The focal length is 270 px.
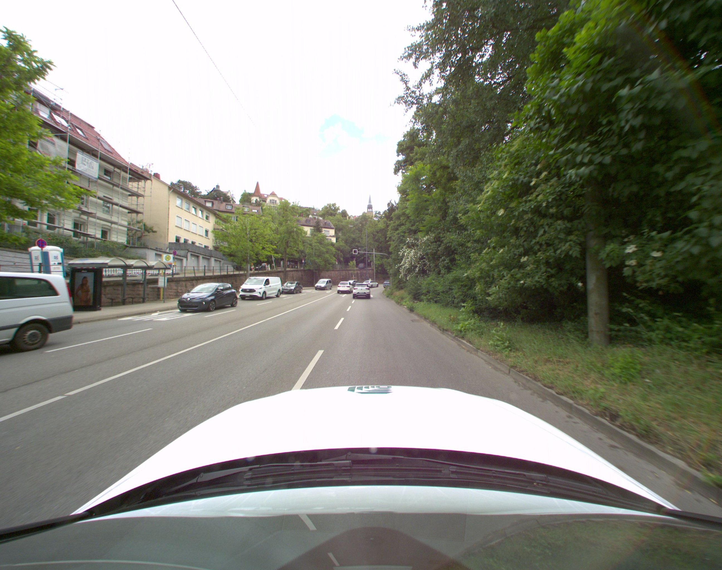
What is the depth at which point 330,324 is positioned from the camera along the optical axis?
10.7 m

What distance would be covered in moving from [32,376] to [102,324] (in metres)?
7.32

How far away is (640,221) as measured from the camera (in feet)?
13.6

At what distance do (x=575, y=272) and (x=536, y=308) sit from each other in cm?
204

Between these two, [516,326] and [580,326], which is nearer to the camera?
[580,326]

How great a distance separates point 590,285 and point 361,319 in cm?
849

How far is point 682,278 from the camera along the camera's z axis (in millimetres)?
3187

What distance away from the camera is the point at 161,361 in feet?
18.3

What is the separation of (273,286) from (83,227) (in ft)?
64.6

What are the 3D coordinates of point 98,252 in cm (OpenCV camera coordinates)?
(-2444, -277, 2466)

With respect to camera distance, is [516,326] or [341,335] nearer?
[516,326]

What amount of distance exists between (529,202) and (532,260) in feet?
3.55

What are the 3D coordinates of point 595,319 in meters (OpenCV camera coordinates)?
(3.86, 0.60, 4.56)

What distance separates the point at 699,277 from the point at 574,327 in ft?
7.30

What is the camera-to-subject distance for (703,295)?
3324 mm

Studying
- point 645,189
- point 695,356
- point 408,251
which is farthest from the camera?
point 408,251

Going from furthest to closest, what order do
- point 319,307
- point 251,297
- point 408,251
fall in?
point 251,297 → point 408,251 → point 319,307

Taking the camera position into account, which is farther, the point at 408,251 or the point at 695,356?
the point at 408,251

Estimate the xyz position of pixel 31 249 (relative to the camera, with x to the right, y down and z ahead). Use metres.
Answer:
(-22.58, -2.27, 18.24)

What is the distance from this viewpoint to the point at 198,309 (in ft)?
46.5

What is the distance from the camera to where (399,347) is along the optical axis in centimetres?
663

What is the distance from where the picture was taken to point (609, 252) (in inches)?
176

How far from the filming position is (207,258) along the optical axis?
42.1 metres
